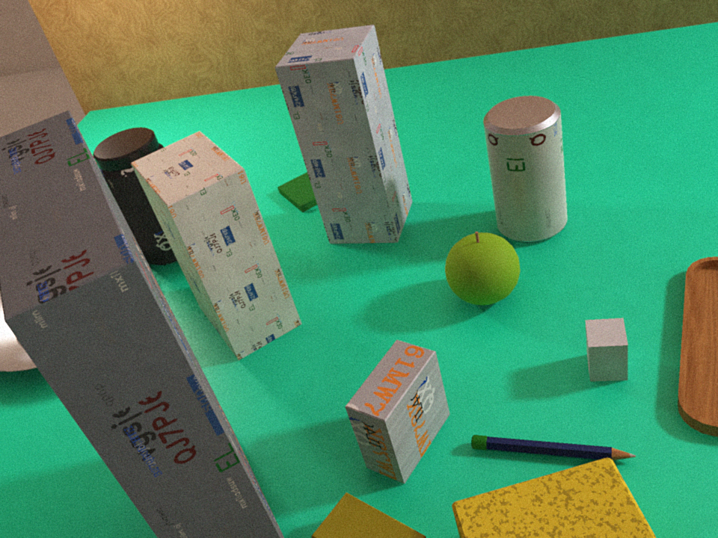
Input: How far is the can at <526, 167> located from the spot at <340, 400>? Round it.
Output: ~26 centimetres
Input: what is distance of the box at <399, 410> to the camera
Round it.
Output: ~49 centimetres
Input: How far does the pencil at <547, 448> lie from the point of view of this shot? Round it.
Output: ~50 centimetres
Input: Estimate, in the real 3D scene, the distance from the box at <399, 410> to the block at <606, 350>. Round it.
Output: ~16 centimetres
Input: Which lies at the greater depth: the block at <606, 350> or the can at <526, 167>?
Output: The can
